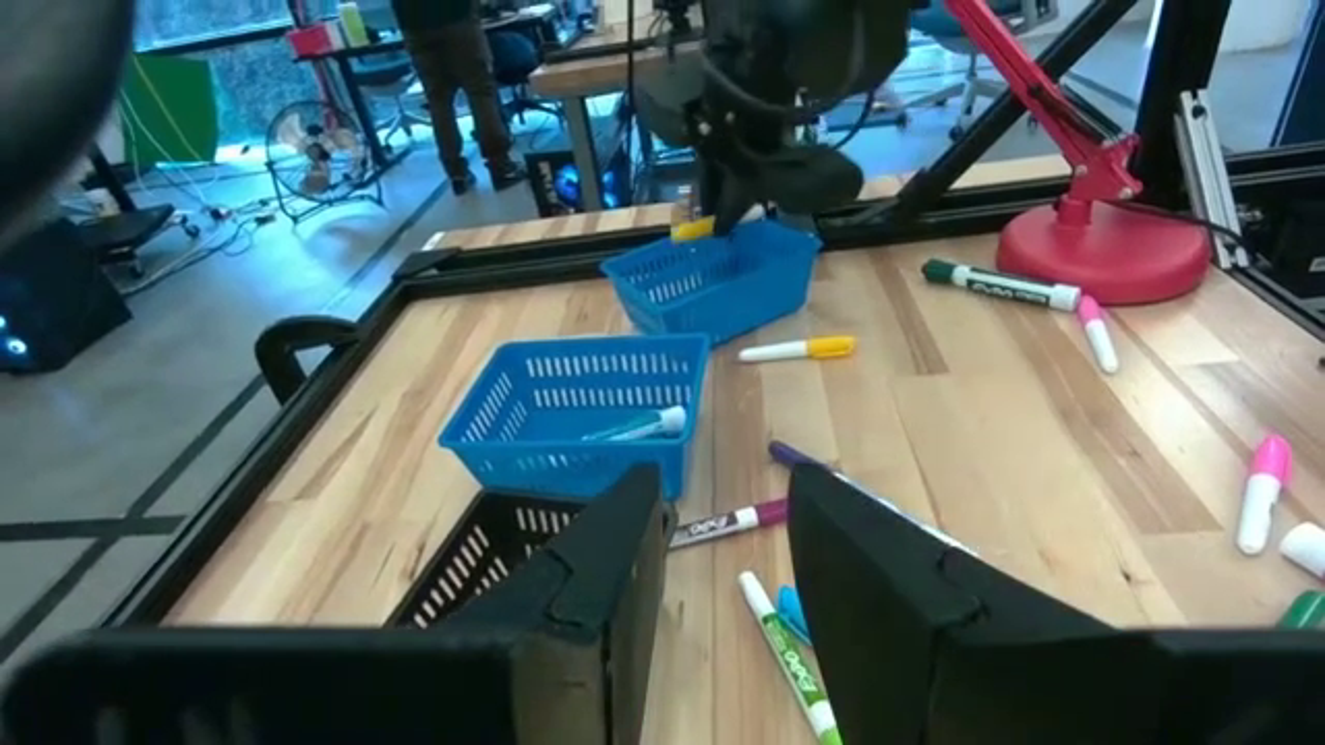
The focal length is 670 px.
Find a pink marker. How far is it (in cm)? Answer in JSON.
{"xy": [1272, 462], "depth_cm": 34.3}
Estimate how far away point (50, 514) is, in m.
2.01
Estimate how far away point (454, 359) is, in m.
0.60
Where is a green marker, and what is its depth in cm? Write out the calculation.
Position in the image: (1015, 288)
Opposite edges: (922, 269), (1080, 301)
Span in the image = sqrt((1080 - 922)^2 + (301 - 269)^2) = 161 px
True span: about 12.2 cm
Depth = focal length * true span / span in the image = 670 * 12.2 / 161 = 50.8 cm
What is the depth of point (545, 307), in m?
0.65
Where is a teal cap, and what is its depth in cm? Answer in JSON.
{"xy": [936, 270], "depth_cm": 56.5}
